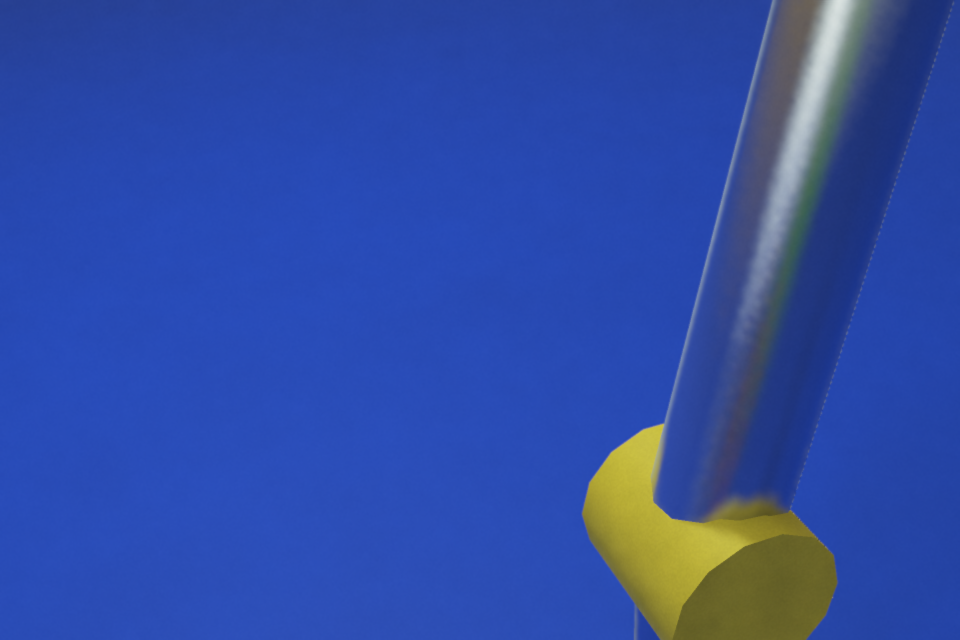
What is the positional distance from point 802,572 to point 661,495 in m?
0.048

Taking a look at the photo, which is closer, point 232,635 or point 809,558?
point 809,558

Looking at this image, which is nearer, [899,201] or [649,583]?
[649,583]

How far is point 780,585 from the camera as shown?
1.227 ft

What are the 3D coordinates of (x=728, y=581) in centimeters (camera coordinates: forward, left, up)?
(36.4, -7.3, -7.6)

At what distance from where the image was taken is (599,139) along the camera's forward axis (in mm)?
996

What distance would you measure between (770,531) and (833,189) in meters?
0.105

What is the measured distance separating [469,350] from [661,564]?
1.247 feet

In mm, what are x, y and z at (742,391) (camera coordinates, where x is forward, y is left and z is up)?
(350, -74, -20)

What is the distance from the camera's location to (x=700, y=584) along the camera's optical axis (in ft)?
1.181

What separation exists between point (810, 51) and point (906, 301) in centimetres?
49.0

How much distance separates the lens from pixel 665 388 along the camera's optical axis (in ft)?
2.297

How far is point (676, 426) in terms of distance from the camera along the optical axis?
37.2cm

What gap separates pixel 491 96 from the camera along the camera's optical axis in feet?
3.565

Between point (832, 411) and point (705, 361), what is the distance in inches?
13.49

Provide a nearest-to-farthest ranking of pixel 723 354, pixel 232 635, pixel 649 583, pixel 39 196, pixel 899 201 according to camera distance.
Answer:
pixel 723 354
pixel 649 583
pixel 232 635
pixel 899 201
pixel 39 196

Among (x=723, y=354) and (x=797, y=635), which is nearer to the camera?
(x=723, y=354)

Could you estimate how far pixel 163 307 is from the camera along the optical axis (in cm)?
80.9

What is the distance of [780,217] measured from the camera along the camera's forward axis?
0.328 meters

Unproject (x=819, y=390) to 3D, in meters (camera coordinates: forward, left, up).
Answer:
(0.355, -0.097, -0.020)

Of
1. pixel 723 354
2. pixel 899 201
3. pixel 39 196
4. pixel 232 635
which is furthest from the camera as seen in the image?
pixel 39 196

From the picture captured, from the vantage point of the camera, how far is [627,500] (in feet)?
1.294

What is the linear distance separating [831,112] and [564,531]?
1.092 feet
